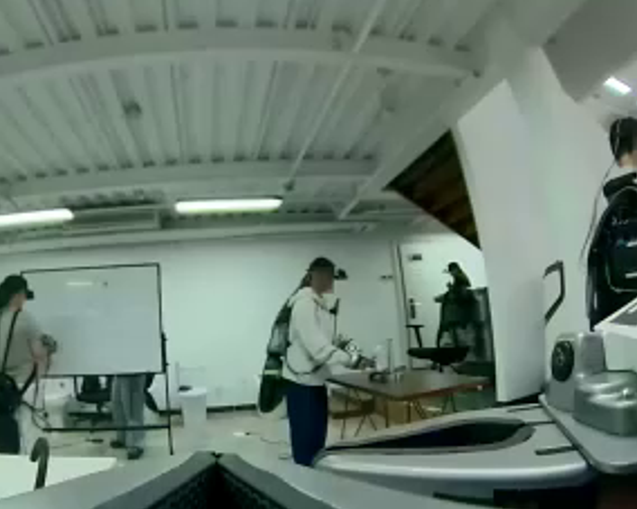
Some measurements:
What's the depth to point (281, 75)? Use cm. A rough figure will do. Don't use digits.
two hundred thirty-five centimetres
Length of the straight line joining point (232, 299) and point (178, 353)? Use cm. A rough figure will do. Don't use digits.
one hundred four centimetres
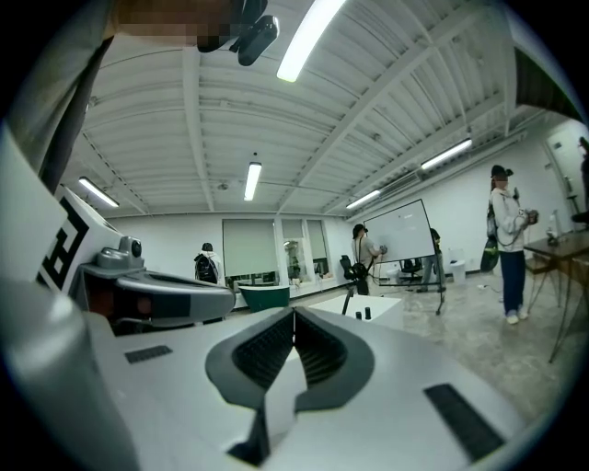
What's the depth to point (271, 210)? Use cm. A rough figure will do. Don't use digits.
three hundred ninety-eight centimetres
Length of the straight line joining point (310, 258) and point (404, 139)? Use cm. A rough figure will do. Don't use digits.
three hundred eighty-nine centimetres
